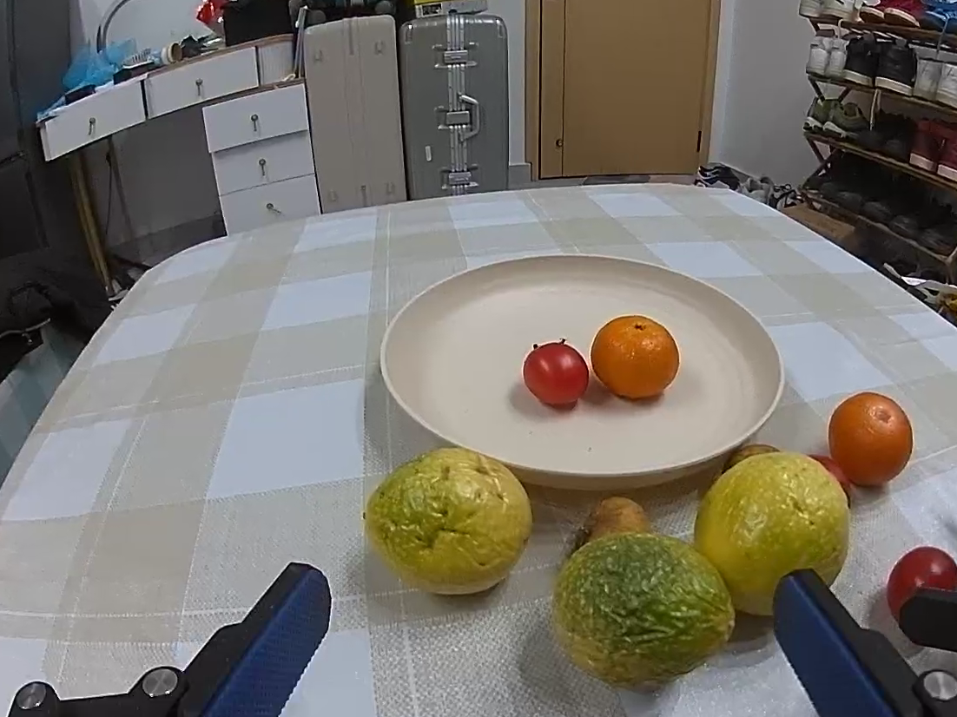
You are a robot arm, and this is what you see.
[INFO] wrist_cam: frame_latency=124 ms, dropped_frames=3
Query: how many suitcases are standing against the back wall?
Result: There are two suitcases.
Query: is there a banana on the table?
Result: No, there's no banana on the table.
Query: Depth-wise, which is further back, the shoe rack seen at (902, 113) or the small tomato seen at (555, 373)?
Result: the shoe rack
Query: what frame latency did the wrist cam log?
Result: The logged frame latency is 124 ms.
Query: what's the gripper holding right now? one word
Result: Nothing
